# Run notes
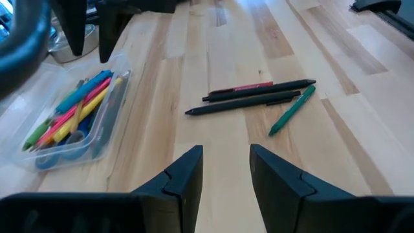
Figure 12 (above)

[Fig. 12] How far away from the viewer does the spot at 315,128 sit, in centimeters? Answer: 22.0
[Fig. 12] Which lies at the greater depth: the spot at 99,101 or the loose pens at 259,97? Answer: spot at 99,101
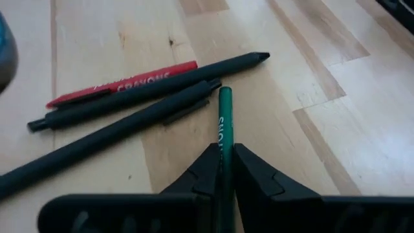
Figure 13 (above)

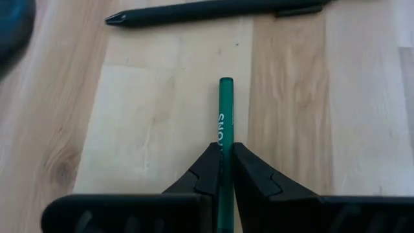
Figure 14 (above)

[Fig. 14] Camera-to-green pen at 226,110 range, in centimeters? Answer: 9.2
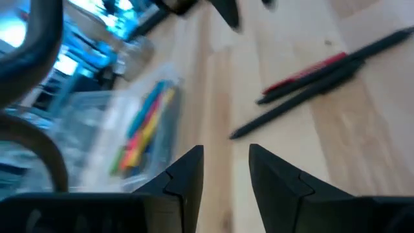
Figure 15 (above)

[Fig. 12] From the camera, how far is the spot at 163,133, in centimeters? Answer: 26.6
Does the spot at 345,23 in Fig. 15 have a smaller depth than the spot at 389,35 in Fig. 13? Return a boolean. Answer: false
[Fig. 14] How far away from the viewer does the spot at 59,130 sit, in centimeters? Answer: 9.5
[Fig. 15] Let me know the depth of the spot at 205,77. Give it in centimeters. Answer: 33.2
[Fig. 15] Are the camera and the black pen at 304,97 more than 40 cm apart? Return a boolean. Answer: false
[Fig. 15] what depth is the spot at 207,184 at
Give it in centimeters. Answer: 22.8
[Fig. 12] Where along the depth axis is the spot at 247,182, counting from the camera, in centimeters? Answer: 19.7
